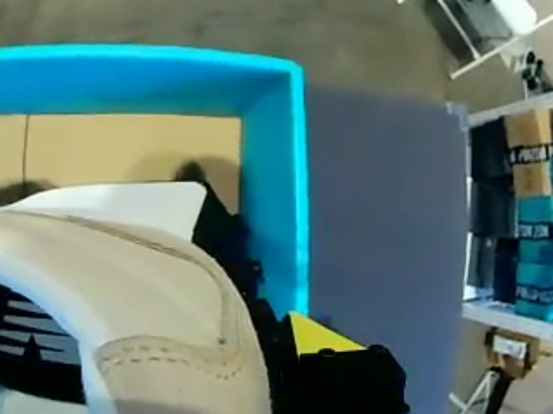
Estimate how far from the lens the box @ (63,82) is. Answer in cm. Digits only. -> 21
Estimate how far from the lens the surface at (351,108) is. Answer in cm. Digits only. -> 40
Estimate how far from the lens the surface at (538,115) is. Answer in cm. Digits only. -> 96
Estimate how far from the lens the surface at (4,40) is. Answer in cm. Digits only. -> 87
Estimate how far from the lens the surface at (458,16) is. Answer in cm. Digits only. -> 157
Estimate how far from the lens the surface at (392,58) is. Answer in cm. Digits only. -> 137
